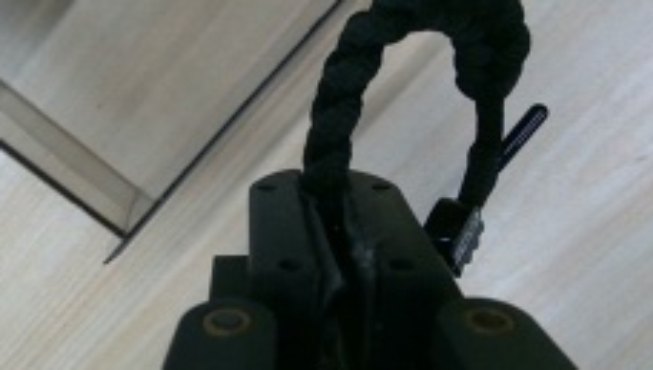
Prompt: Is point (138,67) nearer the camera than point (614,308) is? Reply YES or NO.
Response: YES

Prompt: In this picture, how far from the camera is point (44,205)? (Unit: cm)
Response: 17.7

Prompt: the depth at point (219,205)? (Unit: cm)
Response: 18.2

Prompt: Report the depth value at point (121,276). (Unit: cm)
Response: 18.4

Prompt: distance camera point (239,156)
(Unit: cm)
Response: 18.0

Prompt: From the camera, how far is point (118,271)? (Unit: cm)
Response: 18.4

